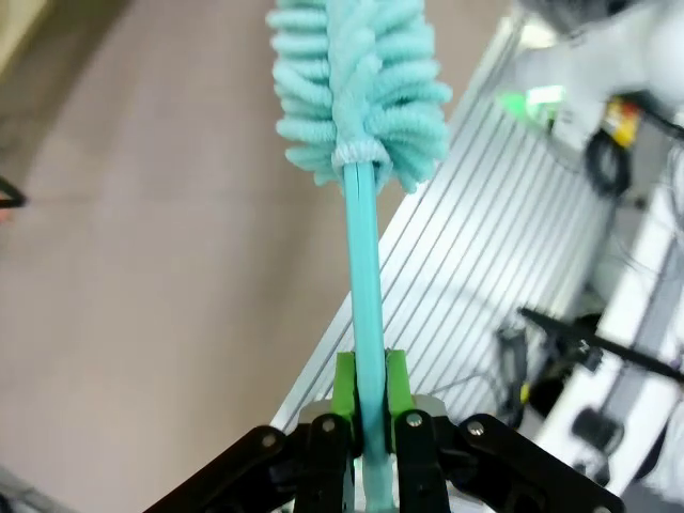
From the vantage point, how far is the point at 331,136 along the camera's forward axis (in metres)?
0.119

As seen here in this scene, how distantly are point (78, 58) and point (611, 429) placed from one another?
1.073m

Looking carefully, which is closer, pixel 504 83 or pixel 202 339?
pixel 202 339

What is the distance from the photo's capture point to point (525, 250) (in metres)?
0.683

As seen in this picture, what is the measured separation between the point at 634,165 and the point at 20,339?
118.8 centimetres

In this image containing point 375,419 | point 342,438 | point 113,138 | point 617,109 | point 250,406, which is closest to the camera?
point 342,438

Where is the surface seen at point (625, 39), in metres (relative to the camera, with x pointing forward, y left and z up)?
(0.381, -0.396, 0.321)

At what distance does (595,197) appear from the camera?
0.717 metres

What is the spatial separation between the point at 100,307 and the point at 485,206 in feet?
1.988

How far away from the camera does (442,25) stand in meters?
0.429

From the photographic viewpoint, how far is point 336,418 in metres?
0.110

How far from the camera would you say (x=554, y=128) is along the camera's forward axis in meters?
0.611

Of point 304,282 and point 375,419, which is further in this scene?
point 304,282

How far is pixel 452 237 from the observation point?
0.638 m

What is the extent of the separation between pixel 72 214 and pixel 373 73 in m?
0.401

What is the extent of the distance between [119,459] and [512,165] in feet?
2.572

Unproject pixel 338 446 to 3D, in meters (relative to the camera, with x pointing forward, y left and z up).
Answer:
(0.099, 0.003, -0.050)

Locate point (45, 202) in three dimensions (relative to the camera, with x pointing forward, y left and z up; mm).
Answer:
(342, 345, 70)

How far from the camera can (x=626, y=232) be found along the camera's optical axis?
0.702 metres

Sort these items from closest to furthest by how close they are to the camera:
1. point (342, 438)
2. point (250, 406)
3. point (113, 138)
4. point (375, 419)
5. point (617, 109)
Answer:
1. point (342, 438)
2. point (375, 419)
3. point (113, 138)
4. point (250, 406)
5. point (617, 109)

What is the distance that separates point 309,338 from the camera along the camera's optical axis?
448 millimetres

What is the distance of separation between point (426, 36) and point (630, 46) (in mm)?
512

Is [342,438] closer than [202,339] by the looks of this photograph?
Yes
